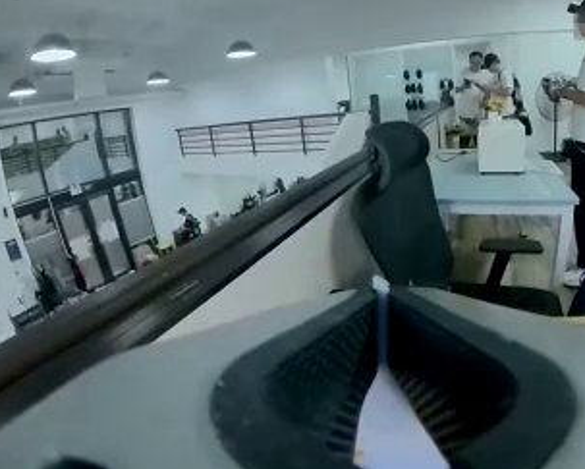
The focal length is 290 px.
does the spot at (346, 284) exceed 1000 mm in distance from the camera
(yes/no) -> No
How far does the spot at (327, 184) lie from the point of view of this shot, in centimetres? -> About 82.3 cm.
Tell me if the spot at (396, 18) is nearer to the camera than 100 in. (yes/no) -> No
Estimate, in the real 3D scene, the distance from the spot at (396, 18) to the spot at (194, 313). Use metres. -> Looks like 5.478 m.
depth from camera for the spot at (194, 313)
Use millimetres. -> Approximately 434 mm.
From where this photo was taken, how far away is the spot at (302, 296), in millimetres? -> Somewhere near 663 mm.
